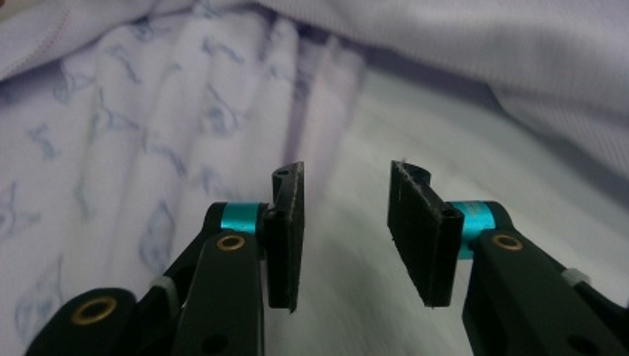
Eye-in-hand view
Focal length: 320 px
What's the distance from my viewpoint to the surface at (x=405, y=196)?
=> 8.9 cm.
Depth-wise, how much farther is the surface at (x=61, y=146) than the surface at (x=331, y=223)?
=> 3.3 cm.
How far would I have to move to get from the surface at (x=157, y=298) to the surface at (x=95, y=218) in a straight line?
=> 9.8 cm.
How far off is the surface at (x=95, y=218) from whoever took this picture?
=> 13.6 cm.
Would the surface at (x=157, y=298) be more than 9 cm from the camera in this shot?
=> No.
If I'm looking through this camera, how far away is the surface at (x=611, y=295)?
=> 10.5 cm.
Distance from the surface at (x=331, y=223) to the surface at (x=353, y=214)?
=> 1.0 cm.
